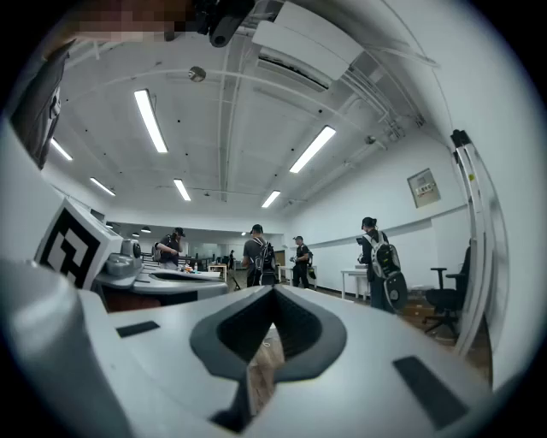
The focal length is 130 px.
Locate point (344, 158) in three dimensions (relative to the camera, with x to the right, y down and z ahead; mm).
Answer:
(1594, -1454, 2548)

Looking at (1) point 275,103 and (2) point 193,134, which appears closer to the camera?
(1) point 275,103

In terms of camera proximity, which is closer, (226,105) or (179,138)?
(226,105)

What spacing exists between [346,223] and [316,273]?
1.92 m

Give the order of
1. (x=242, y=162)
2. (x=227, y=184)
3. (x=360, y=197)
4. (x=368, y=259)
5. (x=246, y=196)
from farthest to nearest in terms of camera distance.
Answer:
(x=246, y=196) > (x=227, y=184) > (x=242, y=162) > (x=360, y=197) > (x=368, y=259)

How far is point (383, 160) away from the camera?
2046 millimetres

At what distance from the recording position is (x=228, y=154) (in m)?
2.72

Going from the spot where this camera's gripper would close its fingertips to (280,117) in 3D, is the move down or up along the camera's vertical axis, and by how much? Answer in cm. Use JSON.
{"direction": "up", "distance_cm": 195.9}

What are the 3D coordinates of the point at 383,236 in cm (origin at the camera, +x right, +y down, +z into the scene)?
(141.6, 18.0, 138.8)

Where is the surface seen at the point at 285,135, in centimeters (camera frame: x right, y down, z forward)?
(21.3, -178.7, 235.2)

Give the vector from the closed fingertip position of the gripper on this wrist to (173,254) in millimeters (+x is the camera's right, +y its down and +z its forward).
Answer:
(-1917, 554, 1961)

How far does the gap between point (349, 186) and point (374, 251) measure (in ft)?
7.05

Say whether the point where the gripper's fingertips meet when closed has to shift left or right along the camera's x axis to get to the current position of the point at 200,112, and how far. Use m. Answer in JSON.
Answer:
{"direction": "left", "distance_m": 1.386}

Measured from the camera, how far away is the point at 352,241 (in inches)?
111.55

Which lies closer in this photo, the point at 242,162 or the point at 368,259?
the point at 368,259

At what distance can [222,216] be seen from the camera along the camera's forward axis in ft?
16.15

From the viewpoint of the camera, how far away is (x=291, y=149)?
269.7 cm

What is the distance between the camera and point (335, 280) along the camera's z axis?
3.19 metres

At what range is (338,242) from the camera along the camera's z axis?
10.659 feet

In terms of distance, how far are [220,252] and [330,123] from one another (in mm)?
6011

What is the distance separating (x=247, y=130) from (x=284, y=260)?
5.21m

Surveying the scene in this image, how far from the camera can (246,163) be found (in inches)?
124.24

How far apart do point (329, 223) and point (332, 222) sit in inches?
5.12

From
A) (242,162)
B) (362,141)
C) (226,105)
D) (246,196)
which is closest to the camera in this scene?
(226,105)

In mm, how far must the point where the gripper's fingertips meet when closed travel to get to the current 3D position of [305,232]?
4586

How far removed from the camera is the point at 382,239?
1350 mm

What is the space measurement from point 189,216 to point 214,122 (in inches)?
141.64
